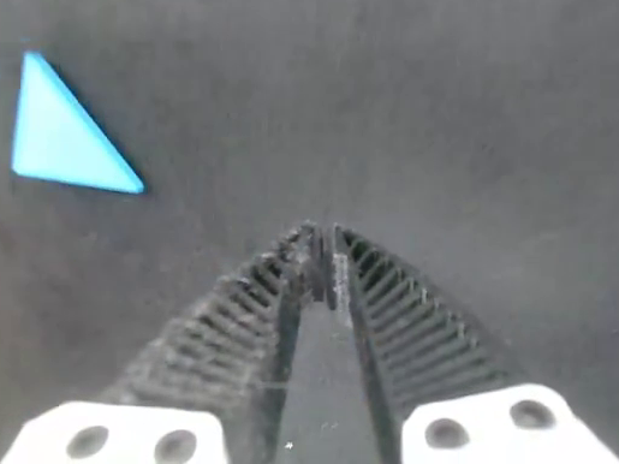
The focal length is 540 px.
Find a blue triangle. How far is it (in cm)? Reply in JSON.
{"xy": [60, 134], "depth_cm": 15.1}
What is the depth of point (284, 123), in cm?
16.6
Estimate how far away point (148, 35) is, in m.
0.16
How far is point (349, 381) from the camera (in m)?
0.18
